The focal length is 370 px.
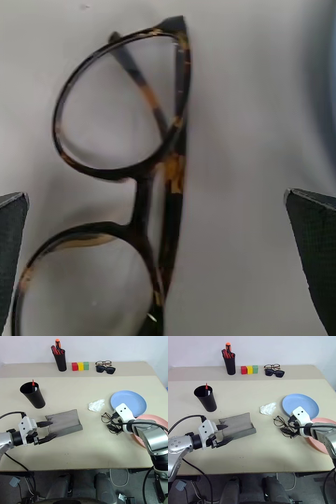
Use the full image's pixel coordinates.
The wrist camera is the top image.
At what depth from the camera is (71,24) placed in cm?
13.7

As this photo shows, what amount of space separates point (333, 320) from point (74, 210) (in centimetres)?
7.7

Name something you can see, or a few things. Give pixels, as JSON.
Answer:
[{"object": "folded glasses", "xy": [143, 202]}]

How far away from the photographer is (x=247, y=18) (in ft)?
0.491

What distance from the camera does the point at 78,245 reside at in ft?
0.377

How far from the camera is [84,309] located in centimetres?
11.0

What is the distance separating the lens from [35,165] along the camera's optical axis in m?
0.119

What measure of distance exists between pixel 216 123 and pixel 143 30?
4.6cm

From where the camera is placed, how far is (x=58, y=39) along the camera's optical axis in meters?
0.134

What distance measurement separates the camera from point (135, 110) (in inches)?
5.19

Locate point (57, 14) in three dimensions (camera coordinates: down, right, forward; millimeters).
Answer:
(-59, -42, 138)

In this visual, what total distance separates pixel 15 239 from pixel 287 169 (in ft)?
0.303

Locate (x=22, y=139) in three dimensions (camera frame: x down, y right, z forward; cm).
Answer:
(-1.0, -5.0, 12.1)

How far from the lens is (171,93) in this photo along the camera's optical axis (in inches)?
5.33

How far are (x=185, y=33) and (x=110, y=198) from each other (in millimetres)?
70
